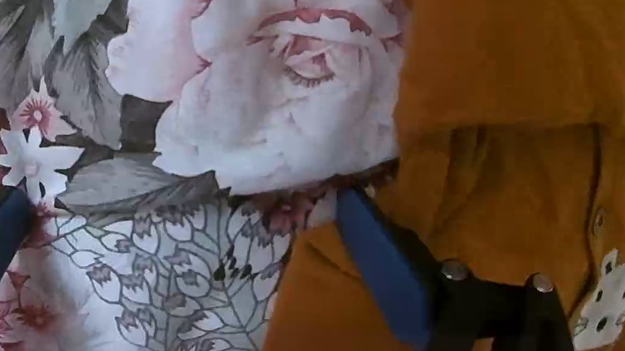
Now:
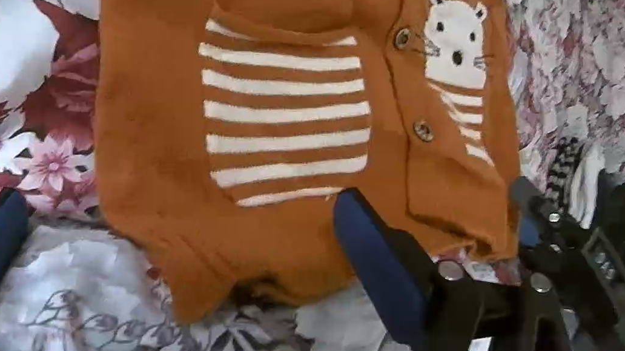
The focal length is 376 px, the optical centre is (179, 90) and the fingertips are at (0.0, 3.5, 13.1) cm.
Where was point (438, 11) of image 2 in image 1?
[603, 281]
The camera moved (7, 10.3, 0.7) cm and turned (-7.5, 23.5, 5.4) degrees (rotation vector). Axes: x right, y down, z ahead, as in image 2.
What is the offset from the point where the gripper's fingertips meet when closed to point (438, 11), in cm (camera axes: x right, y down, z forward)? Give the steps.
Same point in image 1: (603, 281)
Lens distortion: too large to triangulate
Estimated depth ≈ 19.3 cm
Right of the camera ≈ 16.5 cm
Down from the camera ≈ -5.0 cm
From the fingertips = (right, down, depth) - fingertips = (16.5, -5.0, 19.3) - (0.0, 3.5, 13.1) = (16.5, -8.5, 6.2) cm
Is that point where the fingertips would close? no
